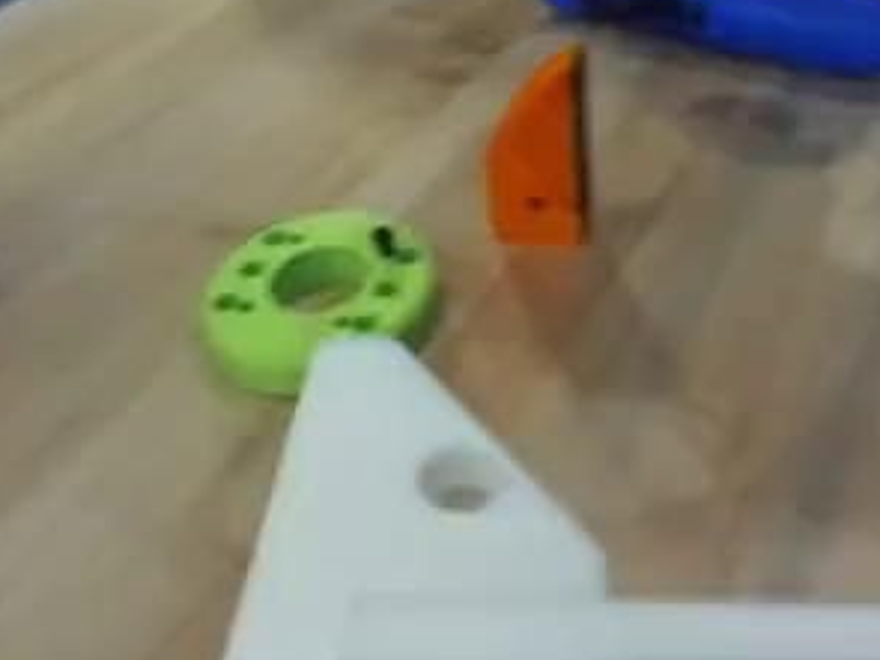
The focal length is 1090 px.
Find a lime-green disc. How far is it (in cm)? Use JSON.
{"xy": [323, 279], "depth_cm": 43.7}
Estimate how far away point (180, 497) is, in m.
0.361
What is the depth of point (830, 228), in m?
0.460
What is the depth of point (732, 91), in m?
0.551
